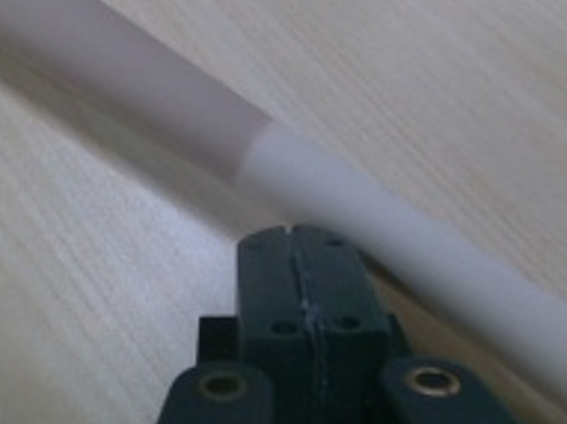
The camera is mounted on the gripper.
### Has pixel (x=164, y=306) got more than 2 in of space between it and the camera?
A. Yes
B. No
A. Yes

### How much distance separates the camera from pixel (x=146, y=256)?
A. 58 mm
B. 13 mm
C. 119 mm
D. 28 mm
C. 119 mm

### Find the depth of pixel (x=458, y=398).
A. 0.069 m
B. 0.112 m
A. 0.069 m

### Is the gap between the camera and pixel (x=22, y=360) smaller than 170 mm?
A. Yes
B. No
A. Yes

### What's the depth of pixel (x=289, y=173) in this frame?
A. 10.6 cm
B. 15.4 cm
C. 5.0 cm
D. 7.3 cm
A. 10.6 cm

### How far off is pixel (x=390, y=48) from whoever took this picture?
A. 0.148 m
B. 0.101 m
A. 0.148 m

